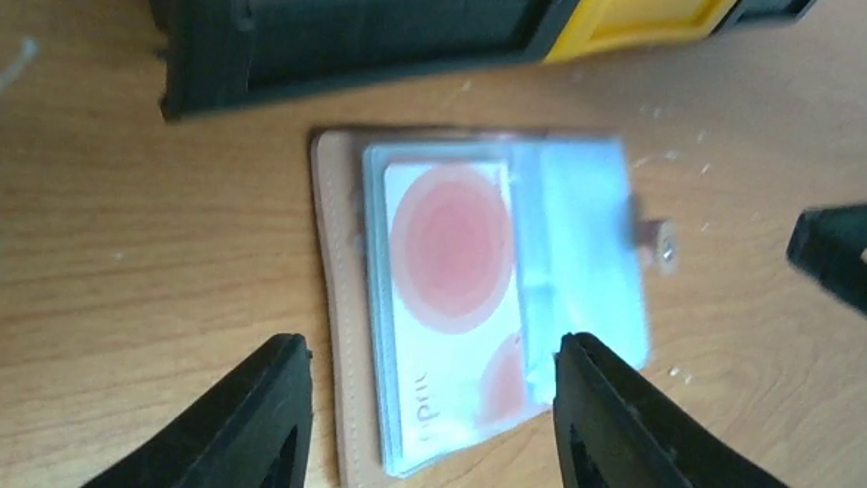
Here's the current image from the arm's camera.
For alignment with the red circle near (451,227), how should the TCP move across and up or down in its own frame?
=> Right: 0.007 metres and down: 0.024 metres.
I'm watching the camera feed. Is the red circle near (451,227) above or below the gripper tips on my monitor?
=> Above.
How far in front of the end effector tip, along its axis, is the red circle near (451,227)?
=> About 0.084 metres.
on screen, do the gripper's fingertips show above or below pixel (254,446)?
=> Above.
